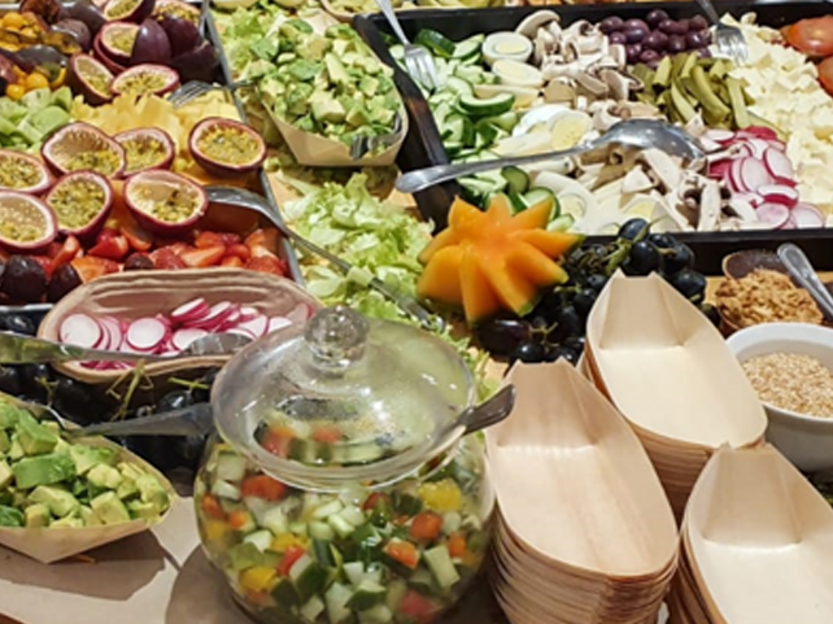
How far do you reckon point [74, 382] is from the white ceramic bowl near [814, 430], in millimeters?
458 mm.
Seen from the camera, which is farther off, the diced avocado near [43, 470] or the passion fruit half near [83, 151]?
The passion fruit half.
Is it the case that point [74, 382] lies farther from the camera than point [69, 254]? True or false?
False.
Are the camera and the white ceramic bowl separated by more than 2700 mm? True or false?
False.
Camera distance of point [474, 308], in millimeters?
1245 mm.
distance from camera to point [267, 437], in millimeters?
961 mm.
